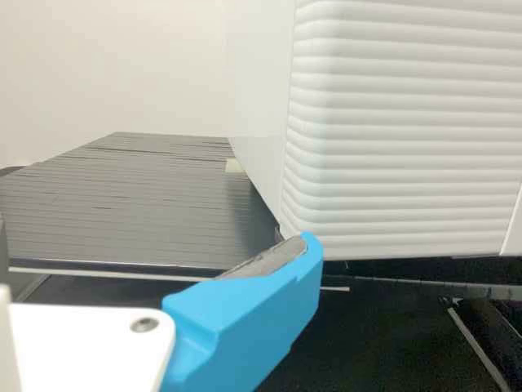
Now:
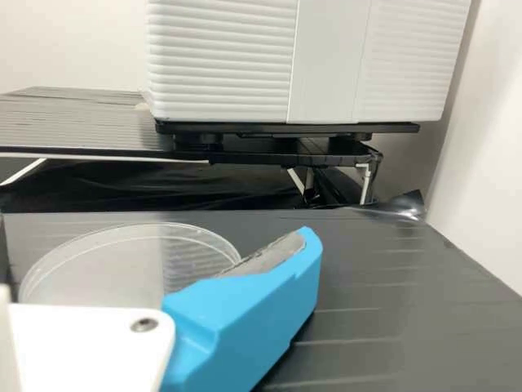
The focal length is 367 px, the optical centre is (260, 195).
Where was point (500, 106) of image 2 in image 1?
out of view
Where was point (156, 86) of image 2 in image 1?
[305, 213]
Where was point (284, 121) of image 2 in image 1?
[495, 253]
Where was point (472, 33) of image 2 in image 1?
out of view
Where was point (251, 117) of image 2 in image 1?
[448, 253]
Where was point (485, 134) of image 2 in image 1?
out of view
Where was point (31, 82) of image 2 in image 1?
[110, 124]
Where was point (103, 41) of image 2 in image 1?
[185, 82]
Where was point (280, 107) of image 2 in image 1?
[496, 237]
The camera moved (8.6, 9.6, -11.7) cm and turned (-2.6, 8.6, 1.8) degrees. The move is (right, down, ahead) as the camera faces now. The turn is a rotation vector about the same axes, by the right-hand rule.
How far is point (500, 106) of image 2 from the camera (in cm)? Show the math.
In image 1: out of view, so can't triangulate
Depth by eye ≈ 36.4 cm
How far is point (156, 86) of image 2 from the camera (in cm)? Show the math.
In image 1: (305, 213)
Lens distortion: small
Corrected for the turn = (305, 213) rotated by (2.6, -8.6, -1.8) degrees = (250, 196)
Disparity in y = 196 − 86 = 110 px
Pixels from centre = 196 − 195 = 1 px
Depth = (focal length × move down − pixels from centre × move ahead) / disparity = (367 × 9.6 − 1 × (-11.7)) / 110 = (3523.2 − (-11.7)) / 110 = 3534.9 / 110 = 32.1 cm
